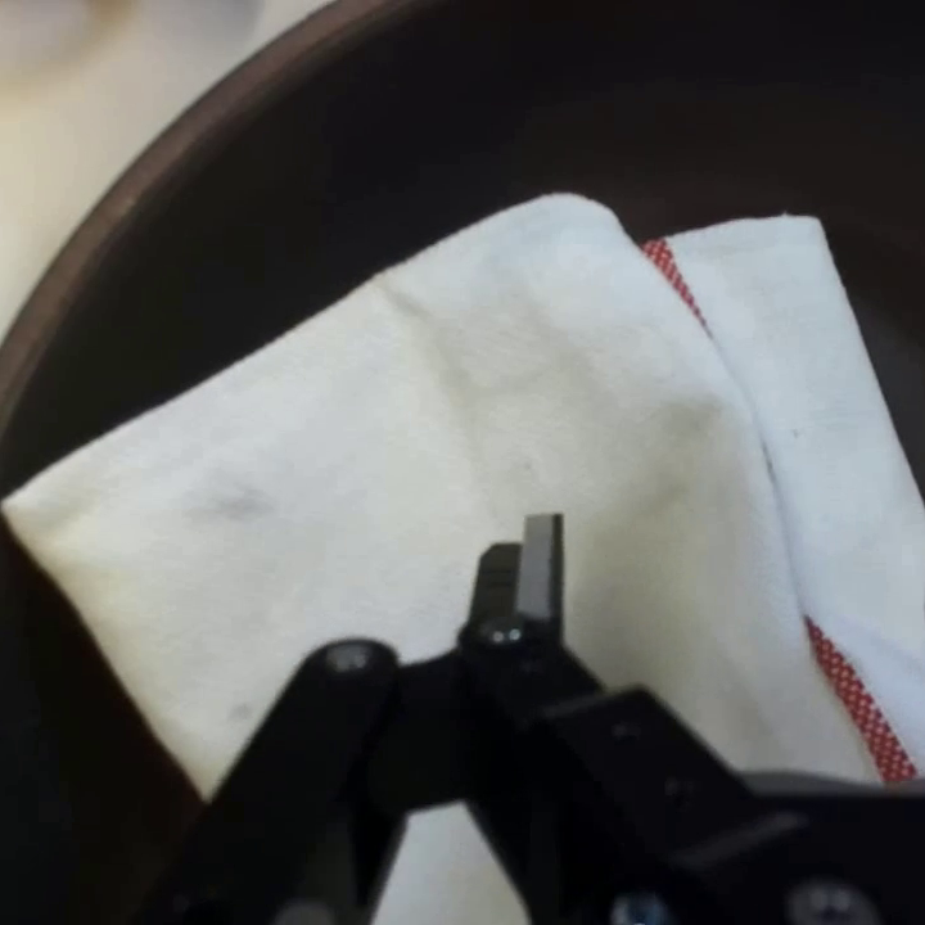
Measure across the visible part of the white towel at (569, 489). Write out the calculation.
Physical span ≈ 17.9 cm
Edges: (6, 501), (912, 483)
Span in the image = √((912 − 6)² + (501 − 483)²) = 906 px
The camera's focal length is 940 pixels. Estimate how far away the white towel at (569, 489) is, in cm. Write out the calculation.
Distance = focal length × physical span / span in the image = 940 × 17.9 / 906 = 18.6 cm
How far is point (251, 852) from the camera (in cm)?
8.4
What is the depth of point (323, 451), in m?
0.181
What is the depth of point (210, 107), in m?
0.161
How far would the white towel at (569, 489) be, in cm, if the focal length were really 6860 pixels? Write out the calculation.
Distance = focal length × physical span / span in the image = 6860 × 17.9 / 906 = 135.5 cm
